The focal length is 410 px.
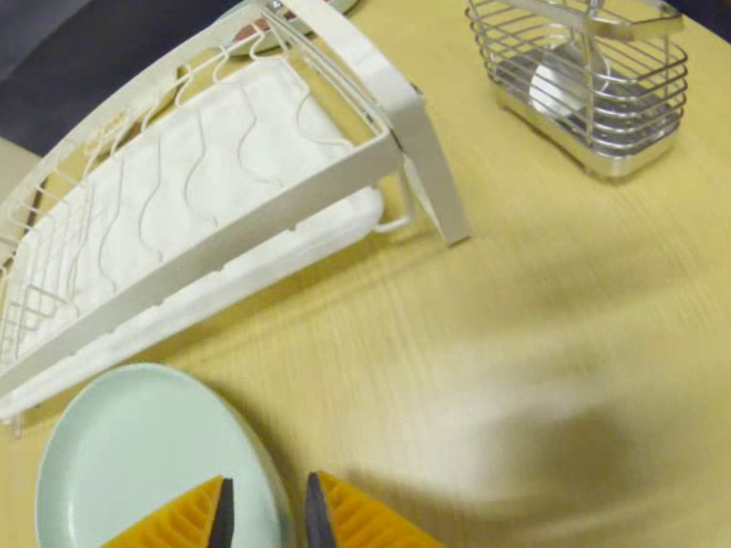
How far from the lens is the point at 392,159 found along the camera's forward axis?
130mm

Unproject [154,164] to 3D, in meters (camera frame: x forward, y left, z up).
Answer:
(0.304, 0.173, 0.113)

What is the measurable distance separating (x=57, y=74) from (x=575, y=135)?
79.8 cm

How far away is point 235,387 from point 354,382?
62 millimetres

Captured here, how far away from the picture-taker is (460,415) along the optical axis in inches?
5.62

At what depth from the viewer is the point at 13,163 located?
41.8 centimetres

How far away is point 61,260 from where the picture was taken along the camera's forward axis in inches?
11.66

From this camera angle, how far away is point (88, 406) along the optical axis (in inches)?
7.54

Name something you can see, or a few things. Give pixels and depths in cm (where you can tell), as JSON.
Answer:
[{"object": "white dish rack", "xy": [199, 193], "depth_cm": 25.9}, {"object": "wooden table", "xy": [593, 359], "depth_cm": 13.5}, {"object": "wire basket", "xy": [593, 74]}, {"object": "pale green plate", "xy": [140, 473], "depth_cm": 17.4}]

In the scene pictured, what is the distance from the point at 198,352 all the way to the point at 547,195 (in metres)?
0.20

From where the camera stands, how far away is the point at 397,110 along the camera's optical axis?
10.5cm

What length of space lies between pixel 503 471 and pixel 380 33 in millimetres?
379

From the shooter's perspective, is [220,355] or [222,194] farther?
[222,194]

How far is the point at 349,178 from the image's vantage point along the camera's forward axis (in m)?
0.13

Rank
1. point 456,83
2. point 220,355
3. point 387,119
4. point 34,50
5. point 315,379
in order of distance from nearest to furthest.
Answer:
1. point 387,119
2. point 315,379
3. point 220,355
4. point 456,83
5. point 34,50

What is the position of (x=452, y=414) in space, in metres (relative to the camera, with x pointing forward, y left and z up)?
(0.144, -0.035, -0.059)

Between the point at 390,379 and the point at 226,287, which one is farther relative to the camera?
the point at 226,287

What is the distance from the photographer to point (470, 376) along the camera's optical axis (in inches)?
5.88
